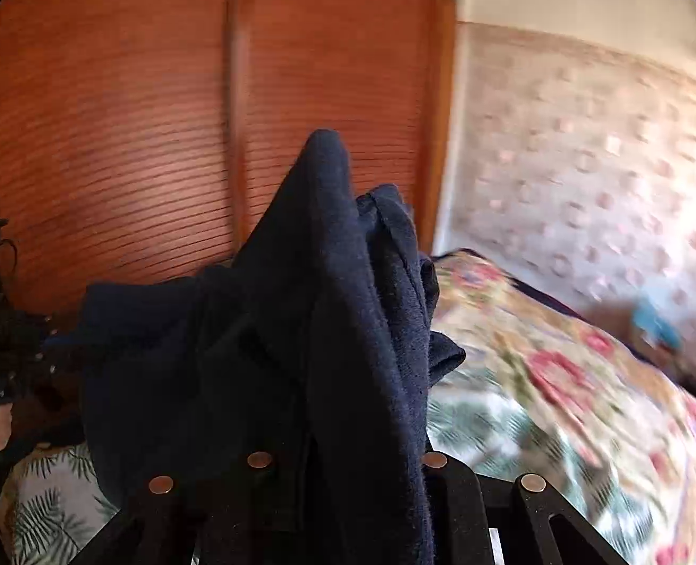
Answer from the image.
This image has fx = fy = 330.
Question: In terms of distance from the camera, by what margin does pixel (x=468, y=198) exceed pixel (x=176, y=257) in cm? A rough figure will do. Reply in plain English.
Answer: My estimate is 116 cm.

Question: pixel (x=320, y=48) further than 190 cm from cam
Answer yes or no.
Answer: no

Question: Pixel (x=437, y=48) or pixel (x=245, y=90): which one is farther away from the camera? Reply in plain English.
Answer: Pixel (x=437, y=48), it's more distant.

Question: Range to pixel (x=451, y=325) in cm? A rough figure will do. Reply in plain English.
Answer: Roughly 97 cm.

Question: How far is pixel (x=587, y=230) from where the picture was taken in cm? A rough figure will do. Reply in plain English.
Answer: 142 cm or so.

